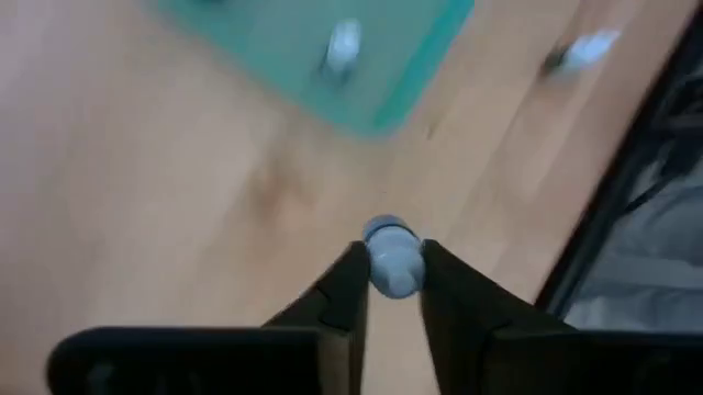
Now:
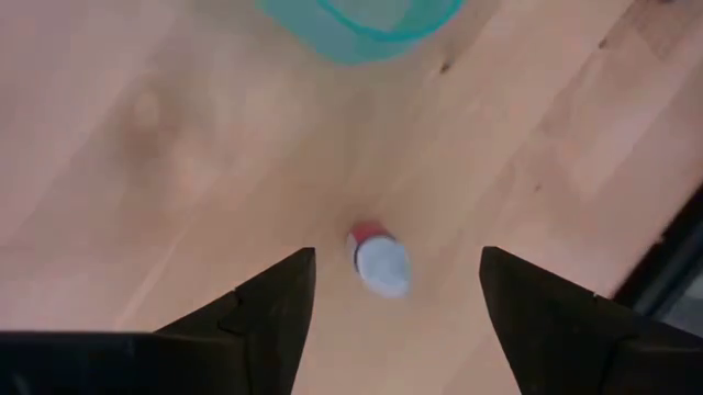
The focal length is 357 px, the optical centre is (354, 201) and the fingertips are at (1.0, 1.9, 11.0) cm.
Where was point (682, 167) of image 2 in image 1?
[587, 169]
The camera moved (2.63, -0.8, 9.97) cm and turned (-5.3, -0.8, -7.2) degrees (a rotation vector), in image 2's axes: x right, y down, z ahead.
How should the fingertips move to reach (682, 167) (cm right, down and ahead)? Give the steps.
Same point in image 1: (587, 169)
Lens distortion: small
Without the rotation = (587, 169) rotated by (5.3, 0.8, 7.2) degrees = (601, 165)
Shift in x = 601 - 682 = -81 px
Pixels from centre = 601 - 354 = 247 px
Depth = (focal length · move right - pixels from centre · move ahead) / shift = (357 · 2.63 - 247 · 9.97) / (-81) = (938.91 - 2462.59) / (-81) = -1523.68 / (-81) = 18.8 cm
Right of the camera ≈ 17.5 cm
Down from the camera ≈ -1.8 cm
Offset = (right, down, depth) - fingertips = (17.5, -1.8, 18.8) - (1.0, 1.9, 11.0) = (16.5, -3.7, 7.8) cm
Would closing now pinch that exact spot? no
